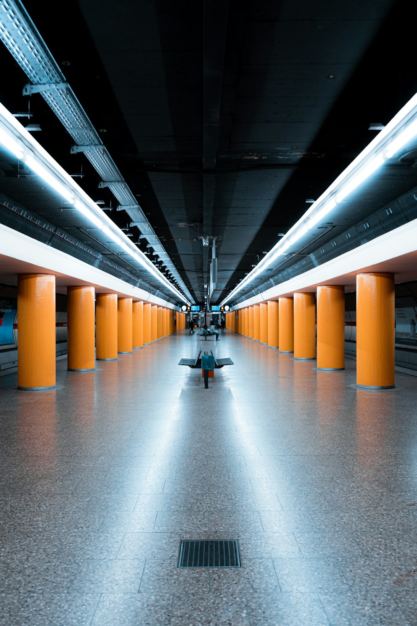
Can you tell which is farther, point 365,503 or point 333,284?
point 333,284

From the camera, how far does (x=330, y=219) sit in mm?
10281

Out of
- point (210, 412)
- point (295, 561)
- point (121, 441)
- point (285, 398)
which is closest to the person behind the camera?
point (295, 561)

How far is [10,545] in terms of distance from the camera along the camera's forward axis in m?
2.77

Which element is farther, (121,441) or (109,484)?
(121,441)

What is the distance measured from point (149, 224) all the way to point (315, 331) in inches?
612

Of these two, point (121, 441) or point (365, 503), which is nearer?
point (365, 503)

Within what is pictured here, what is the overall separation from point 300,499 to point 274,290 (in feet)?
54.8

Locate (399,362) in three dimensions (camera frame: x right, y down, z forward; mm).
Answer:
(6804, 1777, 14680)

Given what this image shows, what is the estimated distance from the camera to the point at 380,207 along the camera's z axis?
30.7 ft

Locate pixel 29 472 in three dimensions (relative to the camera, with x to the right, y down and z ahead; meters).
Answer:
(-1.79, 1.60, 4.13)

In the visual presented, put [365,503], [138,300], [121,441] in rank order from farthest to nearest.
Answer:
1. [138,300]
2. [121,441]
3. [365,503]

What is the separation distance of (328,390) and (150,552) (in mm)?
7057

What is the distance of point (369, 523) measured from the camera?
302 centimetres

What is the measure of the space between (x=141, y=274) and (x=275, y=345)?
8.22 meters

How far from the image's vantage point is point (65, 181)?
21.2ft

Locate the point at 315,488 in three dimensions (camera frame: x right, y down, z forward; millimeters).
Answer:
(958, 1564, 3672)

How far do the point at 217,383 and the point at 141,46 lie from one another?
7.55 metres

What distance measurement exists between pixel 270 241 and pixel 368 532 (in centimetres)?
1201

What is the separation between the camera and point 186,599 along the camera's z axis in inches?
87.0

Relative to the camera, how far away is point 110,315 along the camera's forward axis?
1619cm

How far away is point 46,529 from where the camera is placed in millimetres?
2967

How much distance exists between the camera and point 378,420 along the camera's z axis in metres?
6.29
